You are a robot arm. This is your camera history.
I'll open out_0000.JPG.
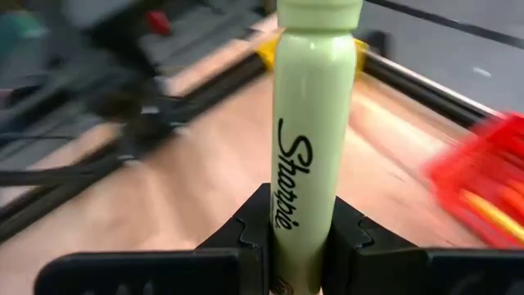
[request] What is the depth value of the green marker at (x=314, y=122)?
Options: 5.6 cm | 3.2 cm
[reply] 5.6 cm
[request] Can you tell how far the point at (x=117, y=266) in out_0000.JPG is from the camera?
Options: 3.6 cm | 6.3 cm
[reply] 3.6 cm
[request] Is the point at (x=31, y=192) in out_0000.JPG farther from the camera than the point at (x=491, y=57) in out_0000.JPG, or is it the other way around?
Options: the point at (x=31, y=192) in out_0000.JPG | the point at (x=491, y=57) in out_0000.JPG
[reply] the point at (x=491, y=57) in out_0000.JPG
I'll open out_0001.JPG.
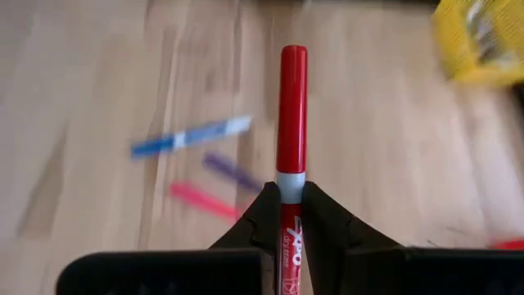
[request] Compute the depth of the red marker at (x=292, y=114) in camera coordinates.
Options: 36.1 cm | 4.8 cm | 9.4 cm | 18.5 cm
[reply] 9.4 cm
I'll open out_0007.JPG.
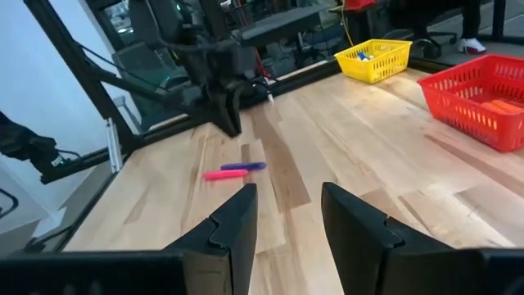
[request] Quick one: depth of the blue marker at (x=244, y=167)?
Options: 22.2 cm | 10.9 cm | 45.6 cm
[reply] 45.6 cm
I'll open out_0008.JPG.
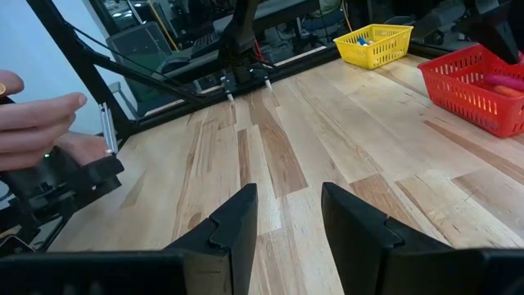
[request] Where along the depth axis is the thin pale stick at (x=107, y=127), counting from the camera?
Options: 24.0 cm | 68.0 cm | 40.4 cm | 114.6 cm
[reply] 68.0 cm
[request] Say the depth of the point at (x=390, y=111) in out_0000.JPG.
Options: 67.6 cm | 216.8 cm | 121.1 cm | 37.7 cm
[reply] 37.7 cm
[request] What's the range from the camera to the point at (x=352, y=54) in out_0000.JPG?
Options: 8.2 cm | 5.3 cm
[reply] 5.3 cm
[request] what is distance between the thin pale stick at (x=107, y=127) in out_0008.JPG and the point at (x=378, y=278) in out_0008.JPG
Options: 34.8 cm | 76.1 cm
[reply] 76.1 cm
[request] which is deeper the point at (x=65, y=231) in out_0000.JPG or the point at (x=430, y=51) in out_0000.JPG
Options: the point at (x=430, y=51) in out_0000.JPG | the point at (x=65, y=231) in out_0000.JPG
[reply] the point at (x=430, y=51) in out_0000.JPG
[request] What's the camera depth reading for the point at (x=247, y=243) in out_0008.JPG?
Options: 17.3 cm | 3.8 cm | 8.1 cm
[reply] 8.1 cm
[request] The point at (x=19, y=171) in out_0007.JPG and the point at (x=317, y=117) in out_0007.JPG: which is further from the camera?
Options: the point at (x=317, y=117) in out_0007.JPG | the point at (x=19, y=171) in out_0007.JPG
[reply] the point at (x=19, y=171) in out_0007.JPG
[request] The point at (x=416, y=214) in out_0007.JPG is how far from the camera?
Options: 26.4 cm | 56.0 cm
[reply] 26.4 cm
